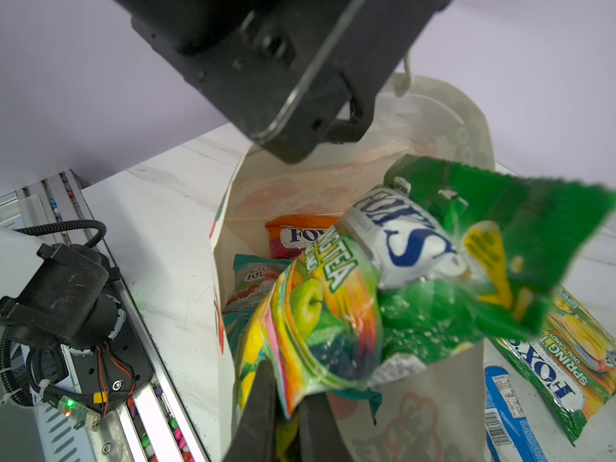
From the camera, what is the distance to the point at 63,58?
34.8 cm

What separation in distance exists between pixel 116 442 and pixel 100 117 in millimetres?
469

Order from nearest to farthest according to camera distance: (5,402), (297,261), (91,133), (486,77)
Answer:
(297,261), (5,402), (91,133), (486,77)

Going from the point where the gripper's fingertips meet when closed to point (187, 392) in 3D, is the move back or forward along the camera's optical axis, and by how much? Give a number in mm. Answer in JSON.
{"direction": "forward", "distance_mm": 209}

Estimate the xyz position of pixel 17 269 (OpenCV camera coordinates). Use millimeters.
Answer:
(-236, 29, 189)

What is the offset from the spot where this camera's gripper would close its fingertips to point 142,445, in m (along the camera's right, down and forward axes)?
(-0.172, 0.171, 0.177)

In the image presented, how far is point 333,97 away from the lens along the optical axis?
0.05 m

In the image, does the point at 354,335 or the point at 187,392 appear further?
the point at 187,392

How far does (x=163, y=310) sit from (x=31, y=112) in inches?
14.32

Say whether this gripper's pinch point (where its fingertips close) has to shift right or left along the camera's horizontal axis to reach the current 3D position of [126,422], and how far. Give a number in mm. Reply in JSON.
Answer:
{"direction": "left", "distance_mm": 196}

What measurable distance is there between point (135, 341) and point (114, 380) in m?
0.04

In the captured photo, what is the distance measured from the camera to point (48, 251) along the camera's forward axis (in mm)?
208

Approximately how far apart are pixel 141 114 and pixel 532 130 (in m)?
0.77

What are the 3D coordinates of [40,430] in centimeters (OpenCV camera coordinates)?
(-29.3, 20.3, 26.1)

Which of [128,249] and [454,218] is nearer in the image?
[454,218]

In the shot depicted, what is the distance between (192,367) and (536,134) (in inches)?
28.33

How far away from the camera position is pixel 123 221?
0.41m

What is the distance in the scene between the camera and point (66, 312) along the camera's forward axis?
8.48 inches

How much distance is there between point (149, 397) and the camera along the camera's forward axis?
0.29m

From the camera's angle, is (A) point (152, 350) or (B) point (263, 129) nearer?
(B) point (263, 129)

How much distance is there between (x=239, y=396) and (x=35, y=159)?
1.907ft

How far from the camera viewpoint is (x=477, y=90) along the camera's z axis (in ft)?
1.91

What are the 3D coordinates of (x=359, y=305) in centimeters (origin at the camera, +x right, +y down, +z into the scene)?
(1.3, 1.9, 7.3)

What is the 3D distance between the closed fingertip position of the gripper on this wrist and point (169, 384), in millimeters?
291

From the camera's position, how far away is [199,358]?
32.4 centimetres

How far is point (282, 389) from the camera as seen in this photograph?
7.2 centimetres

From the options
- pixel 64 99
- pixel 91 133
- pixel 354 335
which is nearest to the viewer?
pixel 354 335
